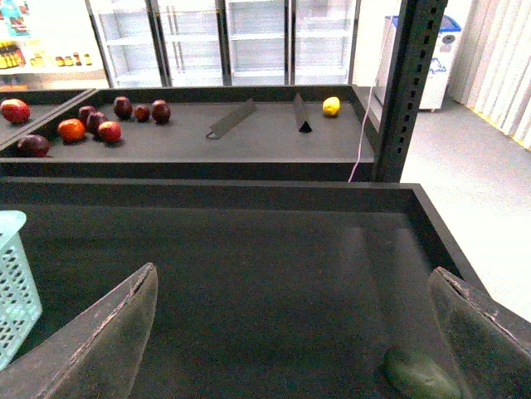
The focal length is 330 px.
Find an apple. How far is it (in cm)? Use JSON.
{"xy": [15, 110], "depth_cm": 138.7}
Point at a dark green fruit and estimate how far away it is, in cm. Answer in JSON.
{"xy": [411, 371], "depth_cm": 43.1}
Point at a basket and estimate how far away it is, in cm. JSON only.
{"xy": [21, 309], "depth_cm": 50.2}
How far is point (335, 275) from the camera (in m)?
0.637
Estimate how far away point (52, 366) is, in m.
0.061
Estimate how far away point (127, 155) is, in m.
1.087
